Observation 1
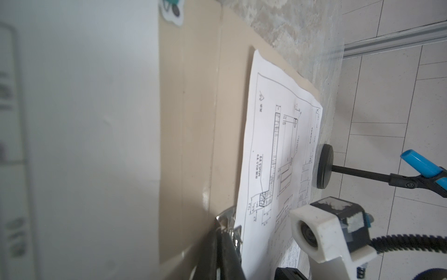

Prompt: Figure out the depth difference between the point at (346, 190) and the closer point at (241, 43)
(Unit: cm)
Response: About 43 cm further away.

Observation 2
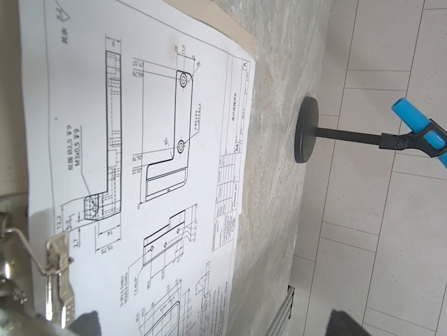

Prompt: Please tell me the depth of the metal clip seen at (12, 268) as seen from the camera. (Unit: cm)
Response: Close to 10 cm.

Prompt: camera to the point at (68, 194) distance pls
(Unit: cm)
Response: It's about 12 cm away.

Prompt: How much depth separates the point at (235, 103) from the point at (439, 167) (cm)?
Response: Close to 33 cm.

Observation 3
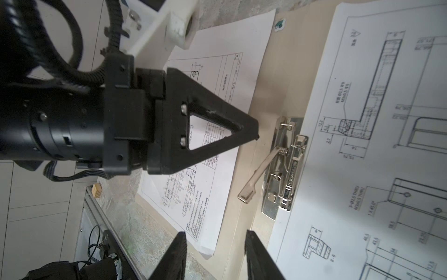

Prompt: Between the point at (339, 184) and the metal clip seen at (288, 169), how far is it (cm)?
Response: ~4 cm

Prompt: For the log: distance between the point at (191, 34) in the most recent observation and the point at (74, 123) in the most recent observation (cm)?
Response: I get 11 cm.

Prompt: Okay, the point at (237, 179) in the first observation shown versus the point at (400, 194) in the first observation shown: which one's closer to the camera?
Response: It looks like the point at (237, 179) in the first observation shown is nearer.

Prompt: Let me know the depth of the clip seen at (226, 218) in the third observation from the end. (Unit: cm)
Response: It's 10 cm away.

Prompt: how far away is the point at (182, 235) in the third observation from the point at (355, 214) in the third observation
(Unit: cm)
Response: 14 cm or so.

